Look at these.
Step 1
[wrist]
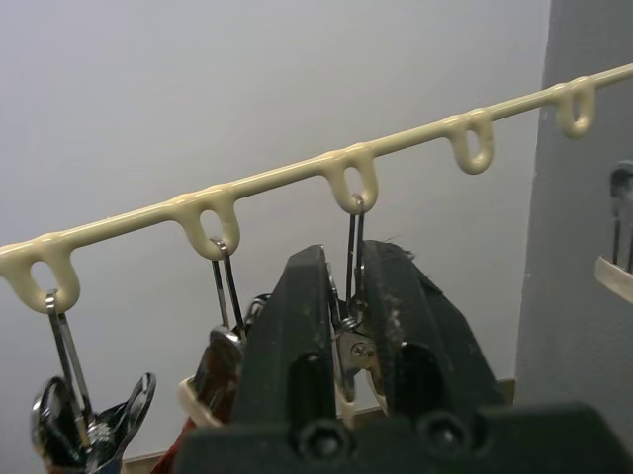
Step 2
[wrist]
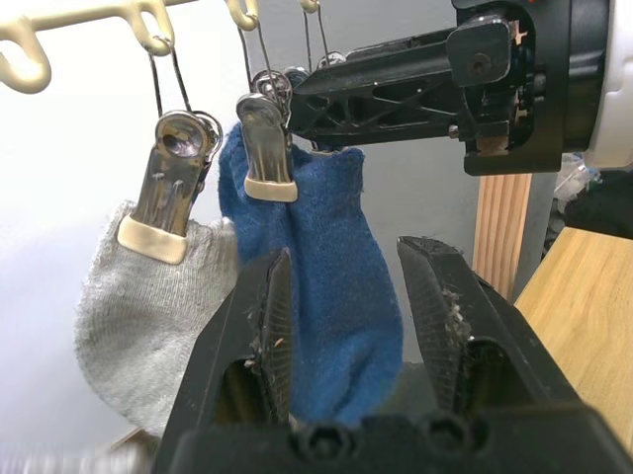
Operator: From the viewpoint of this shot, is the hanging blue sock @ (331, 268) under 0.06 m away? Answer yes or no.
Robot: no
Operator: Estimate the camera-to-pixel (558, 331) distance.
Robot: 0.310 m
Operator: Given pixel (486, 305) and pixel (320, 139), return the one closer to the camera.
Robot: pixel (486, 305)
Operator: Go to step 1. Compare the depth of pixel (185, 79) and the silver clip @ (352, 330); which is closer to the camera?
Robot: the silver clip @ (352, 330)
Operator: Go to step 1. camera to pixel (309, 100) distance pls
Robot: 0.736 m
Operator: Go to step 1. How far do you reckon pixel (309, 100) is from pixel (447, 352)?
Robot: 0.725 m
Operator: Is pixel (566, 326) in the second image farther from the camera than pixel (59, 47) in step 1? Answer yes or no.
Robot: no
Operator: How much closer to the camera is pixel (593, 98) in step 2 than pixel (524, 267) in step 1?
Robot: 0.834 m
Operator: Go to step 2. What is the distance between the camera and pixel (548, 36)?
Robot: 0.097 m
